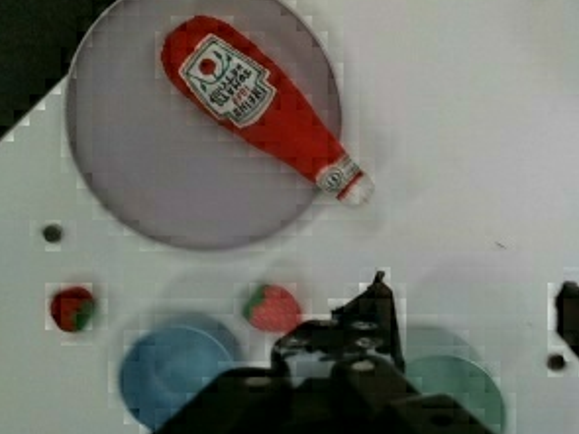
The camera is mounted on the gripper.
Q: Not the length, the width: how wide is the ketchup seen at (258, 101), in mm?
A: It's about 62 millimeters across.
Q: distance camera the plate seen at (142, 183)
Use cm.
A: Somewhere near 54.4 centimeters.
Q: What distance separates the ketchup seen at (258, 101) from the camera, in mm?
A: Depth: 507 millimeters.
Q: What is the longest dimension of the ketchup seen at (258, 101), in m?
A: Probably 0.216 meters.
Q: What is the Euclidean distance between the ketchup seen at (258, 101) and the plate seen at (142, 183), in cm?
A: They're about 13.4 centimeters apart.
